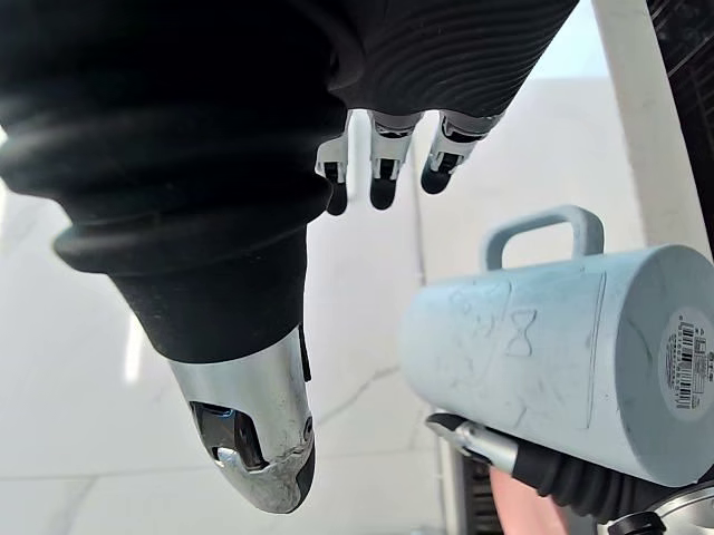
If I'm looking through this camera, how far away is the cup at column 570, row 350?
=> approximately 0.097m
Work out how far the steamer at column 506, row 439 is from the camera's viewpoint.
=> not in frame
